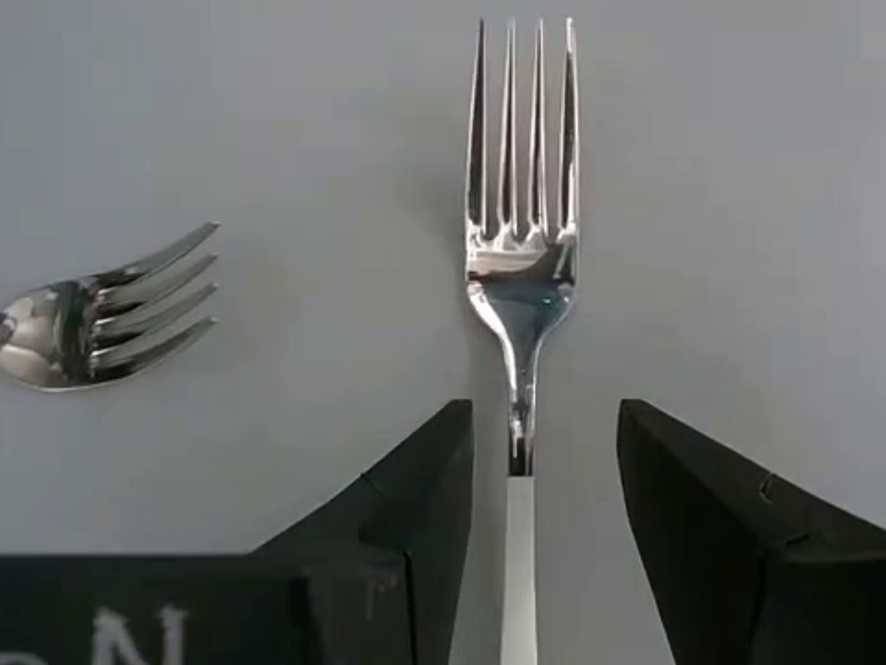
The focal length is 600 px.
how far to the fork @ 72,335 from gripper tips in each direction Move 0.099 metres left, 0.012 metres up and 0.017 metres forward.
